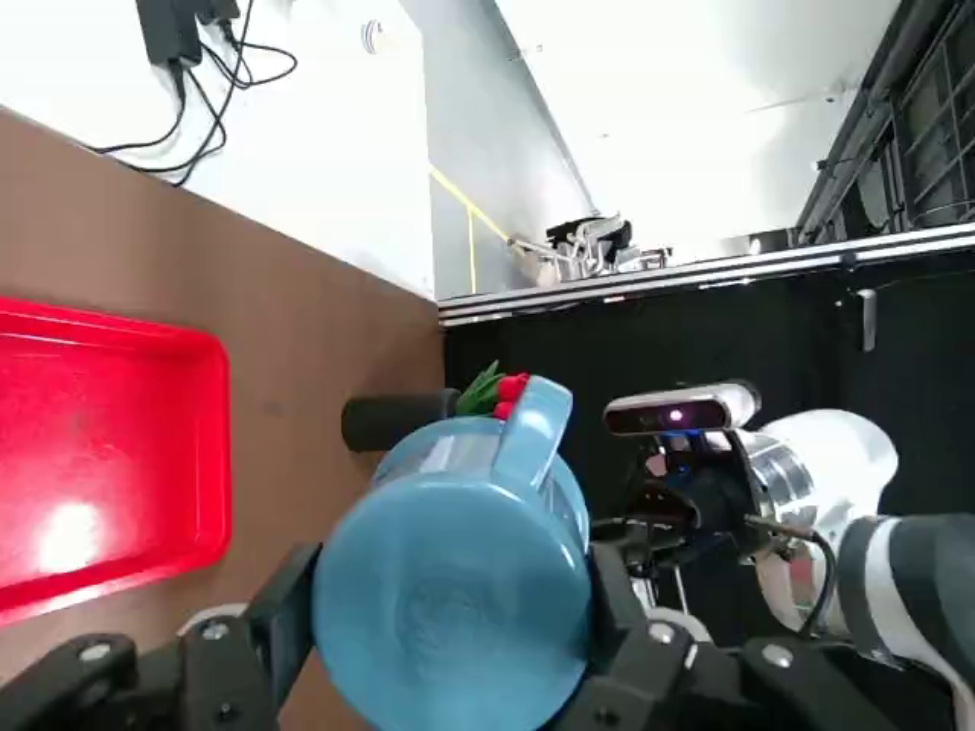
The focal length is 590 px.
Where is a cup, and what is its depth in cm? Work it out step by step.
Location: (453, 585)
Endpoints: (320, 553), (587, 553)
Span in the image = 587 − 320 = 267 px
Physical span ≈ 6.0 cm
Distance from the camera = focal length × physical span ÷ span in the image = 590 × 6.0 ÷ 267 = 13.3 cm
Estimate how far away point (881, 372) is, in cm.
105.9
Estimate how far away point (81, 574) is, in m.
0.540
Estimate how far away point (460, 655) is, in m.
0.133
